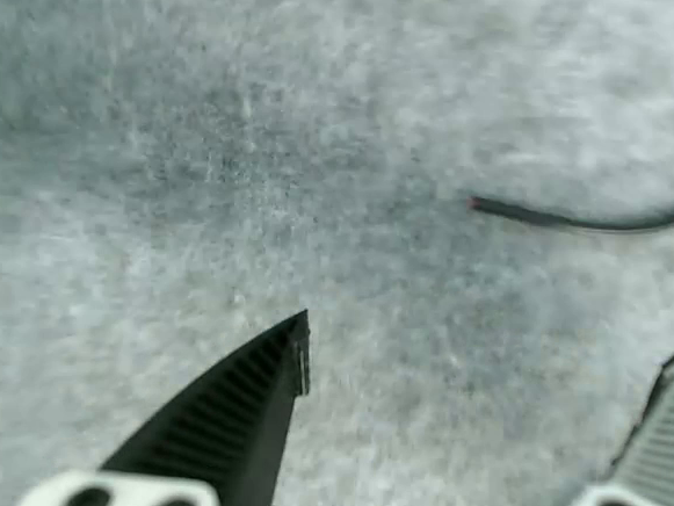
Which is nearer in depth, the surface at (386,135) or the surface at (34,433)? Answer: The surface at (386,135).
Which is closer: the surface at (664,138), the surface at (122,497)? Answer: The surface at (122,497).
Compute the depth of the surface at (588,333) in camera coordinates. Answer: 6.1 in.
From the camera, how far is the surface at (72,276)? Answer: 6.1 in.
